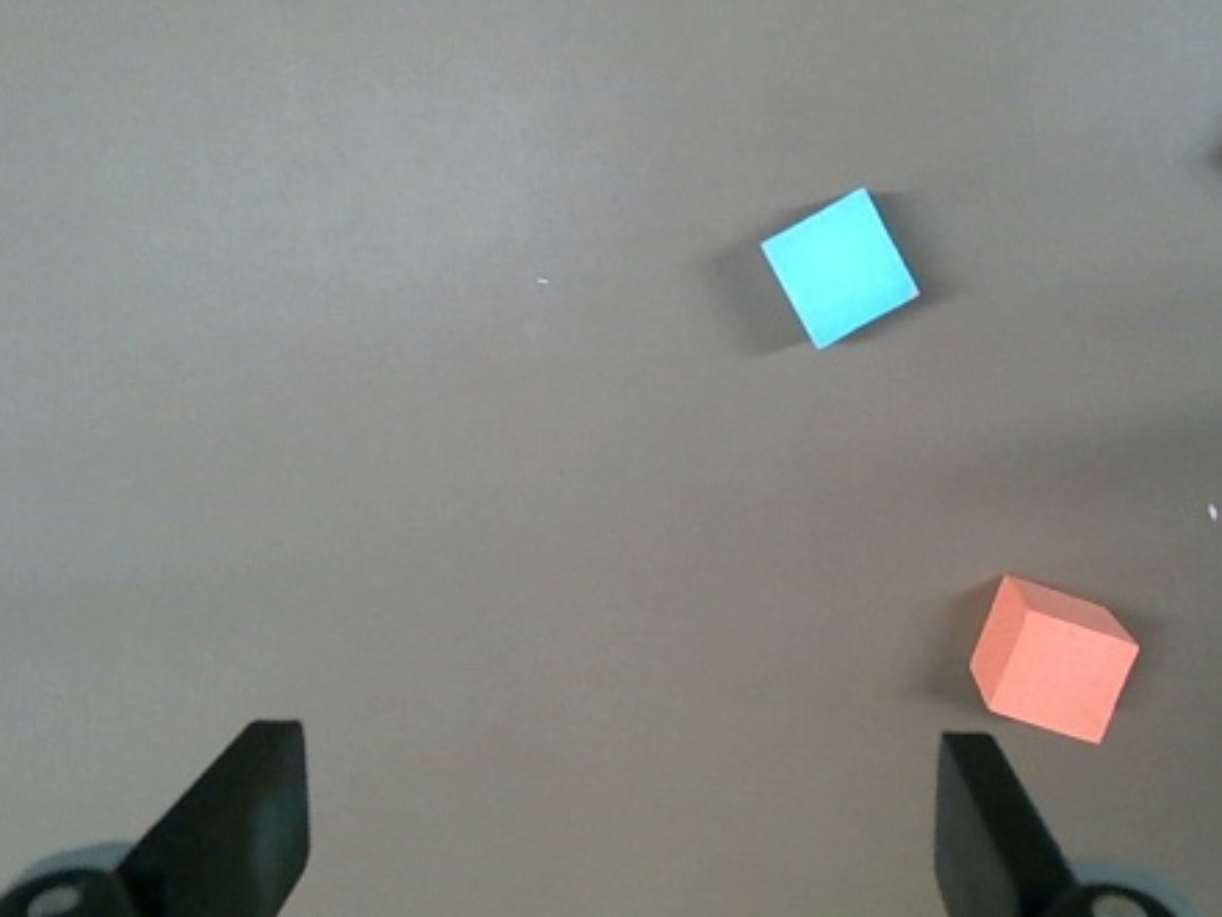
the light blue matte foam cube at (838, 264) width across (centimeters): 6
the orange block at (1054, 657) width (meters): 0.08
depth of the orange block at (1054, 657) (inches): 22
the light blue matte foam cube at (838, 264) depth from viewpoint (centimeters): 54
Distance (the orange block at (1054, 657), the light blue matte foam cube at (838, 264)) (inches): 9
